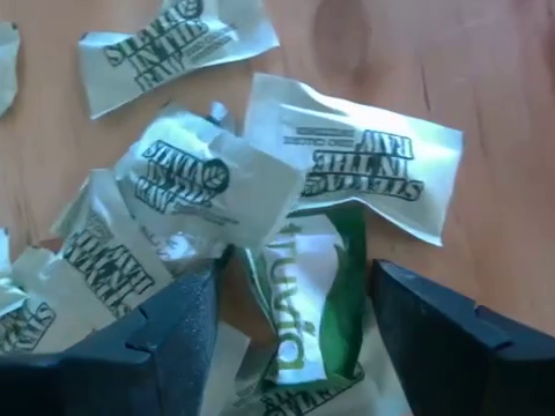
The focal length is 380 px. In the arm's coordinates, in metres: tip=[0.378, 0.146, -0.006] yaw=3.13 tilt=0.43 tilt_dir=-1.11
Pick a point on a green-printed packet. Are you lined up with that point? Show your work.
Green-printed packet: pixel (308, 303)
Spot straight below the gripper: (300, 273)
Error right in the picture: about 0.003 m
Error up in the picture: about -0.007 m
Picture right, in the arm's axes = (cos(yaw), sin(yaw)) = (cos(3.13), sin(3.13)) = (-1.000, 0.012)
Picture up, in the arm's axes = (-sin(yaw), cos(yaw)) = (-0.012, -1.000)
Move = error right * picture right + error up * picture up = 0.003 * (-1.000, 0.012) + (-0.007) * (-0.012, -1.000) = (-0.003, 0.007) m
Target = tip + move = (0.378, 0.146) + (-0.003, 0.007) = (0.375, 0.153) m
Length of the move = sqrt((-0.003)^2 + 0.007^2) = 0.008 m
Lined up (within 0.02 m)? 0.008 < 0.02, so yes
